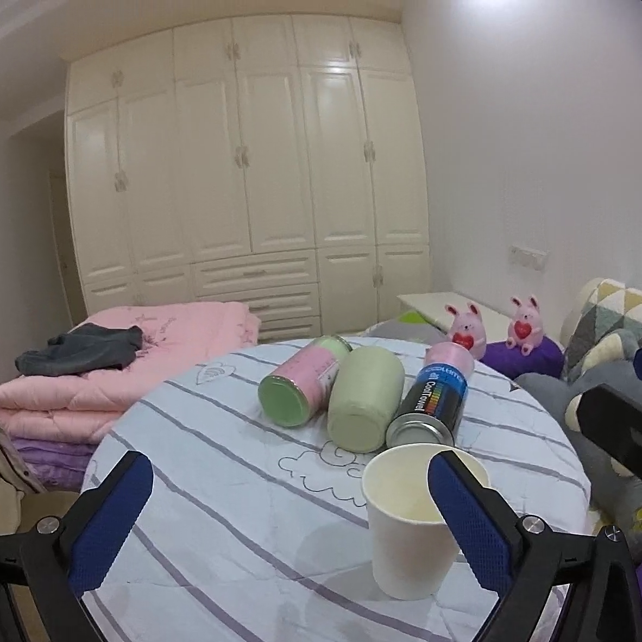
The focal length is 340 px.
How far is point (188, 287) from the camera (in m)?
2.02
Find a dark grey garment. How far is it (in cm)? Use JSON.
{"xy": [92, 346], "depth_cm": 98.5}
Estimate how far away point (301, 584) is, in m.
0.19
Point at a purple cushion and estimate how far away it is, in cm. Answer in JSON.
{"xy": [547, 359], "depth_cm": 73.5}
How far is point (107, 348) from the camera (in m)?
0.97
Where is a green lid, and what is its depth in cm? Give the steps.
Location: (284, 406)
Edge pixels: (261, 381), (303, 423)
Size in the image = √((303 − 261)² + (423 − 381)²) = 59 px
Actual size ≈ 6.4 cm
Distance = focal length × actual size / size in the image = 340 × 6.4 / 59 = 36.9 cm
